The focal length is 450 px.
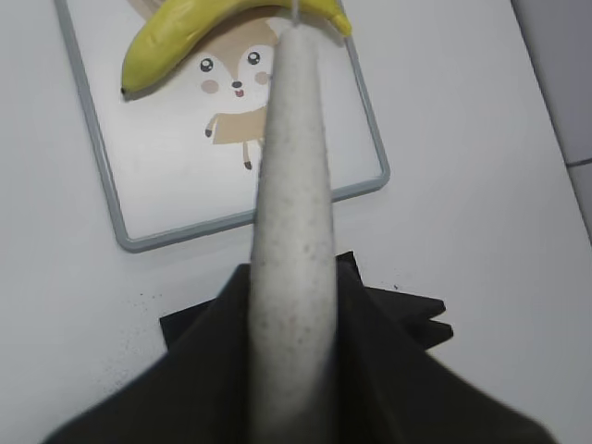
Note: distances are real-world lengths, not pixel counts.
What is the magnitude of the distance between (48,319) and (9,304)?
0.027 m

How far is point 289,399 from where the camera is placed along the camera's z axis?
3.01 inches

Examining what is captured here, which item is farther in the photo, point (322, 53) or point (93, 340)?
point (322, 53)

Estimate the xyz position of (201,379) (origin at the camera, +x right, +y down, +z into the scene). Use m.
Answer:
(-0.015, 0.027, 0.070)

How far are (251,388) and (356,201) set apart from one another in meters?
0.312

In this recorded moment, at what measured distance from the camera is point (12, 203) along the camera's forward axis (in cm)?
31.6

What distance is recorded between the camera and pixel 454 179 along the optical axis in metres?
0.413

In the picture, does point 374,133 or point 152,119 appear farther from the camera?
point 374,133

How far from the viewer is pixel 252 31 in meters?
0.372

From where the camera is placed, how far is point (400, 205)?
39.5cm

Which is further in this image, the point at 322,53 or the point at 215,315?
the point at 322,53

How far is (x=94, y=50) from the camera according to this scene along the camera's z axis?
33.9 cm

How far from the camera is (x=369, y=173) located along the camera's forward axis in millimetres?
387

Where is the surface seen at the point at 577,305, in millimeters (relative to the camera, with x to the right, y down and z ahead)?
(267, 96, 437)

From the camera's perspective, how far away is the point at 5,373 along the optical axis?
305mm

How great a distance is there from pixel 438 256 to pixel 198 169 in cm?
22.0

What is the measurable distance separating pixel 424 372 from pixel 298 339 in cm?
2.1

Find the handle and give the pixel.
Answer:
[291, 231]
